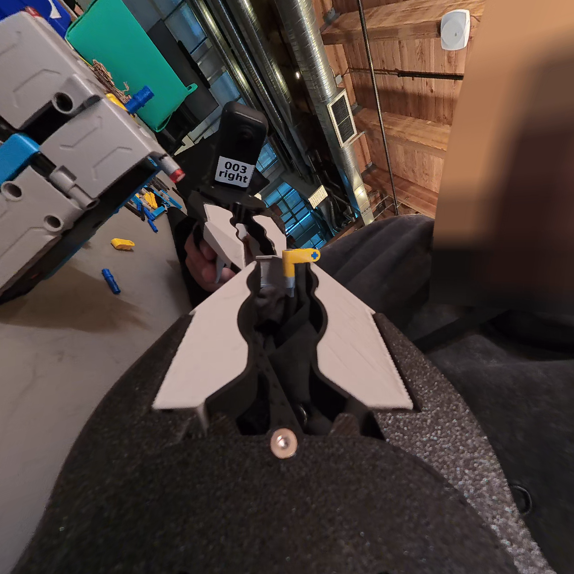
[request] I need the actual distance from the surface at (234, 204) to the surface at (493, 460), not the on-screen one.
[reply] 0.25 m
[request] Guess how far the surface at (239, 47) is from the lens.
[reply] 4.50 m
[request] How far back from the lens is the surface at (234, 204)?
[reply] 0.25 m
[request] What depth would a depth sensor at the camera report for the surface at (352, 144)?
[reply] 4.03 m
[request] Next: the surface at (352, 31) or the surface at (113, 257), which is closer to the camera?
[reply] The surface at (113, 257)
